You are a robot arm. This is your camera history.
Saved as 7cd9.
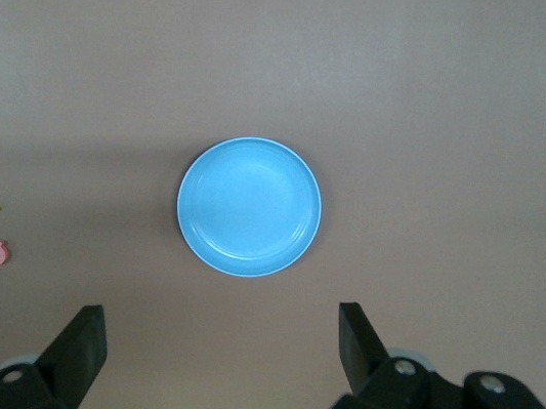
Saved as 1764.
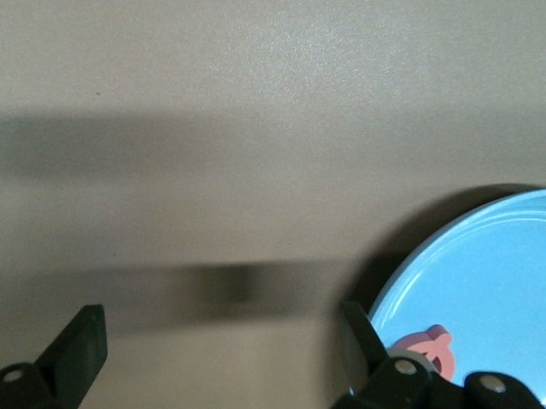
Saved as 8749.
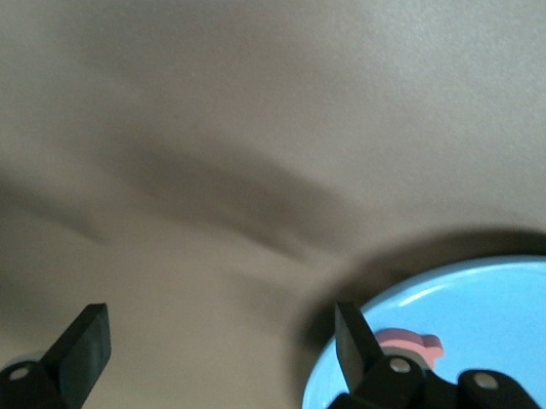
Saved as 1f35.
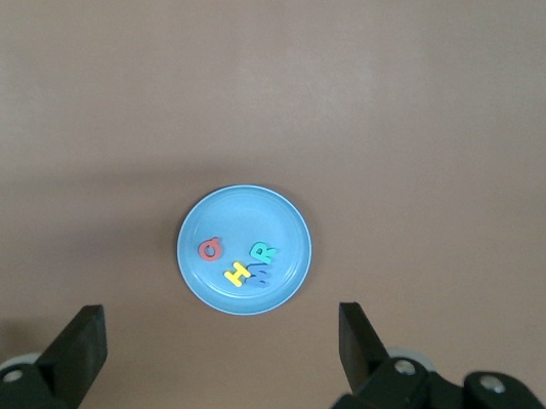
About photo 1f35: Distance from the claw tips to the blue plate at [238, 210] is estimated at 43.2cm.
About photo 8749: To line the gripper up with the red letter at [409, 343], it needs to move 9.2cm to the right.
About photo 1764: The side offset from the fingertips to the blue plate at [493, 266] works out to 14.0cm to the right.
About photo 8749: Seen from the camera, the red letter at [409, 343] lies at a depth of 19.9cm.
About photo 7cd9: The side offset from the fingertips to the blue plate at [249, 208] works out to 1.5cm to the right.
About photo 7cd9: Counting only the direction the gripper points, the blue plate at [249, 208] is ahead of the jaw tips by 39.6cm.
